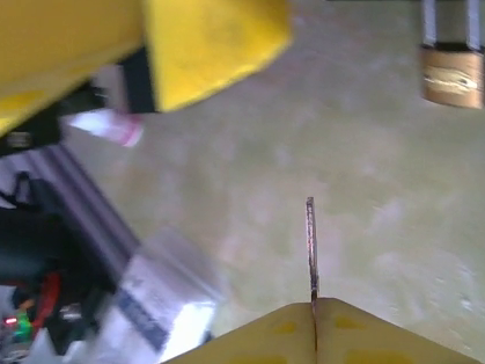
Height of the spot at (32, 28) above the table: 171 millimeters
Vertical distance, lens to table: 191 millimeters
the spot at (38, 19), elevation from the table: 171 millimeters
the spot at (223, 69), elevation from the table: 103 millimeters
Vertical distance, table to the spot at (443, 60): 24 millimeters
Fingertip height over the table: 110 millimeters
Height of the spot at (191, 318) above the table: 16 millimeters
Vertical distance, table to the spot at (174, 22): 119 millimeters
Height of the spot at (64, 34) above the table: 167 millimeters
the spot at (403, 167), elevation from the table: 0 millimeters
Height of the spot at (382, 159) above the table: 0 millimeters
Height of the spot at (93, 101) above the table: 117 millimeters
